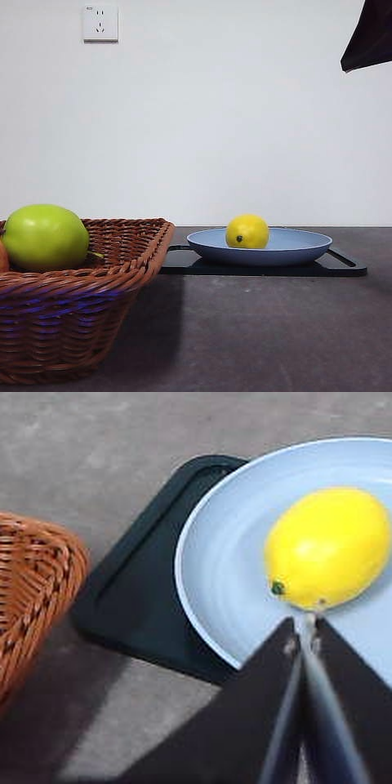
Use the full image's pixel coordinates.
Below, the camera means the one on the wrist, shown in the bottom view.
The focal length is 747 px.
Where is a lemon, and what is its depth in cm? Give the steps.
Position in the image: (329, 546)
Opposite edges: (279, 597), (376, 500)
Apparent size = √((376 - 279)² + (597 - 500)²) = 137 px
True size ≈ 7.1 cm
Distance = focal length × true size / apparent size = 747 × 7.1 / 137 = 38.7 cm
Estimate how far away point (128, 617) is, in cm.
39.4
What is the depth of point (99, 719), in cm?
35.3
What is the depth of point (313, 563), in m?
0.361
